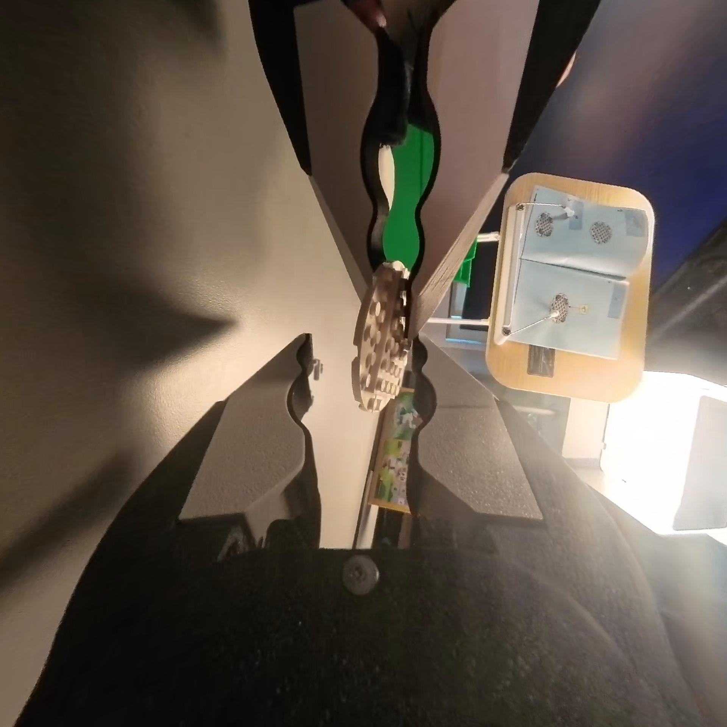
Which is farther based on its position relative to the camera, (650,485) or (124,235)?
(650,485)

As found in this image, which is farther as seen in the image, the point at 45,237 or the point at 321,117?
the point at 321,117

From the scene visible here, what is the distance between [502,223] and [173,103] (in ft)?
1.579

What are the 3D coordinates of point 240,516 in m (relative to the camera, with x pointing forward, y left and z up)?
(0.063, 0.025, -0.031)

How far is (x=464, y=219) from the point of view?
9.6cm

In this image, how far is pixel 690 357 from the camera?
292.0cm

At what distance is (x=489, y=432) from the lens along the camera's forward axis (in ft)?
0.268

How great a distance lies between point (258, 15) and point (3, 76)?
0.217 feet

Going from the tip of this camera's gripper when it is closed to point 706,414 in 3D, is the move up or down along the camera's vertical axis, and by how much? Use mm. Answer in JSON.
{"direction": "down", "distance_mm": 77}

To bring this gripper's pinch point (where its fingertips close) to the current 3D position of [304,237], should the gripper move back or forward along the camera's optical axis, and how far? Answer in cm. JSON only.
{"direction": "forward", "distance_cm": 3.1}

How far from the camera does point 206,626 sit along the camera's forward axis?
4.5cm

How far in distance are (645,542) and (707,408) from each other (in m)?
3.516

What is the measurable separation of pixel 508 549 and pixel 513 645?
0.016 metres

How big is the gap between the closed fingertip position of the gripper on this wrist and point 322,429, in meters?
0.125

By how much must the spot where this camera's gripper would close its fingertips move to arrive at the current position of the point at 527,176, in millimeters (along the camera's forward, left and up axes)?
(324, -256, 279)

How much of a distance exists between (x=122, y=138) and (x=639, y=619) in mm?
153

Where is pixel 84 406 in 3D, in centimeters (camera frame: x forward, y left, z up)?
(8.2, 7.5, -1.1)

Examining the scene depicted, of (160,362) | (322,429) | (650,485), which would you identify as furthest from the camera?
(650,485)

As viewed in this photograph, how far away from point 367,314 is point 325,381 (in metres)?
0.151

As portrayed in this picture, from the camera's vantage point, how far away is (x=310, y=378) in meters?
0.217

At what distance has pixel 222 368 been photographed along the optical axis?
13.1 cm

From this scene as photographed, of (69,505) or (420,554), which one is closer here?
(420,554)

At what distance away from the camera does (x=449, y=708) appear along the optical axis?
0.124 ft

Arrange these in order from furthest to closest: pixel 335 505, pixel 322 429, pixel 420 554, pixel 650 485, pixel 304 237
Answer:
pixel 650 485 > pixel 335 505 > pixel 322 429 > pixel 304 237 > pixel 420 554

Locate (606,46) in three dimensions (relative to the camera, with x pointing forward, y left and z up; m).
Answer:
(0.905, -0.721, 0.941)

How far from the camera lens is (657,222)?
132.3 cm

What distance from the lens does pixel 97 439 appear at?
0.086m
